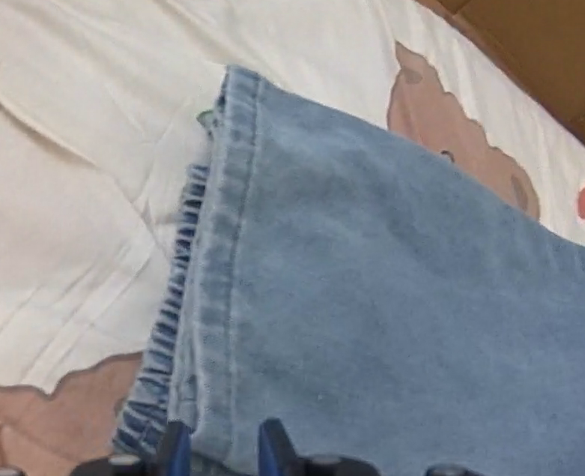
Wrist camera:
The spot at pixel [335, 116] or the spot at pixel [538, 267], which one's closer? Answer: The spot at pixel [335, 116], it seems.
Between the spot at pixel [105, 407] and the spot at pixel [514, 26], how much farther out is the latter? Answer: 0.346 m more distance.
Checking: how far is the spot at pixel [156, 366] from my camera right now? Answer: Looks like 0.230 m.
For this image, is the camera closer to the spot at pixel [513, 153] or not, when compared with the spot at pixel [443, 369]? Reply YES or NO. Answer: NO
distance from the spot at pixel [156, 366] to the spot at pixel [105, 407]? Answer: About 0.039 m.
Calculate the distance from the spot at pixel [514, 26] to the spot at pixel [443, 369]. Answer: About 0.468 m, straight-line.
